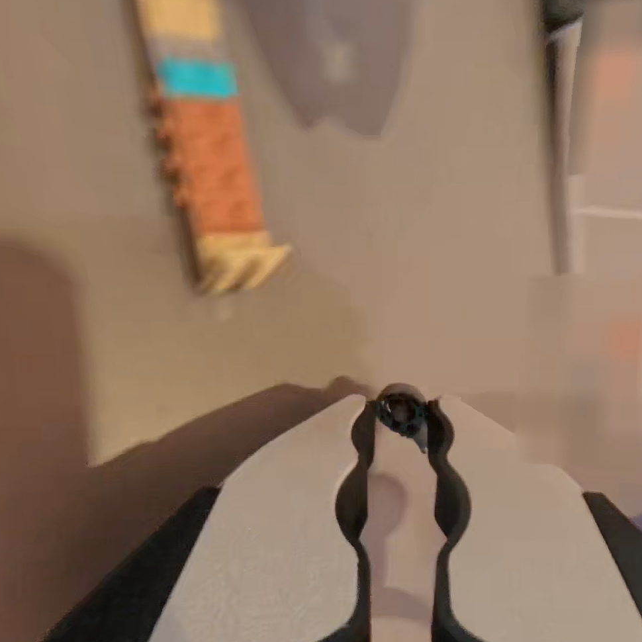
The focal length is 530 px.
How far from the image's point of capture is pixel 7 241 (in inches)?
5.73

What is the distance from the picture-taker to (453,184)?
7.86 inches

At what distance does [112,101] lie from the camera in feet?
0.533

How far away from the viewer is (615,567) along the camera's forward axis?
0.068m

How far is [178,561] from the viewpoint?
78mm

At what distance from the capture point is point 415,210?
0.191 m

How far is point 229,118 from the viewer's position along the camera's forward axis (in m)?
0.150

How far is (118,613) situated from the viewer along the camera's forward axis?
70mm

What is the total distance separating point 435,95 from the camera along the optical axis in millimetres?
203
